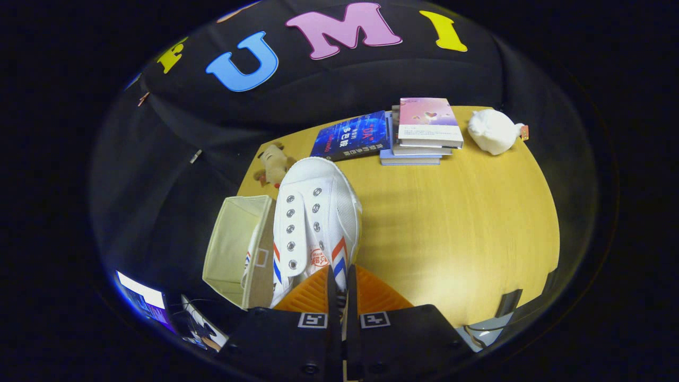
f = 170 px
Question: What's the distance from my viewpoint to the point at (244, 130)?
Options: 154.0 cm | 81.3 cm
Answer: 81.3 cm

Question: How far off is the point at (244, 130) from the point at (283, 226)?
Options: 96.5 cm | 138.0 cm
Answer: 96.5 cm

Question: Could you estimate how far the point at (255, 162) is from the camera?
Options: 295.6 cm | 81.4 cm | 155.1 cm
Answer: 81.4 cm

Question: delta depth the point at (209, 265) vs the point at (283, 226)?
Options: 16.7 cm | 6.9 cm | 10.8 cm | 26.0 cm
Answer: 16.7 cm

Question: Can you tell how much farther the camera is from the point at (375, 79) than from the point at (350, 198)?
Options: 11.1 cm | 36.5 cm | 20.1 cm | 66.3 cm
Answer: 36.5 cm

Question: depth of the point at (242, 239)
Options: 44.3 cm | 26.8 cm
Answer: 44.3 cm

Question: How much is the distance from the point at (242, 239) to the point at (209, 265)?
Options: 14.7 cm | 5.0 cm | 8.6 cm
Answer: 14.7 cm

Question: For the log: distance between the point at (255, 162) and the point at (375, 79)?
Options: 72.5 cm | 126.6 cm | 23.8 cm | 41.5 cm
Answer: 72.5 cm

